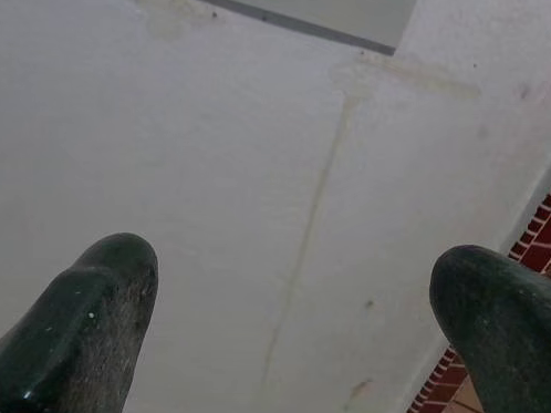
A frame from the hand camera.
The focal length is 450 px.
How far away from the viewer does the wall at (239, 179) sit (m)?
The depth is 0.574 metres.
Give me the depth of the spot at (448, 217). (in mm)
Its depth is about 632 millimetres.
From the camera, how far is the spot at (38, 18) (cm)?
Somewhere near 46.3 centimetres.
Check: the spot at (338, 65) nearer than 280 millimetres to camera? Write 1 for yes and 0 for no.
0
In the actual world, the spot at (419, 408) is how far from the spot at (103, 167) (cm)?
The distance is about 67.6 centimetres.
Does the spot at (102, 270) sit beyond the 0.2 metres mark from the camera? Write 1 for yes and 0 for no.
0
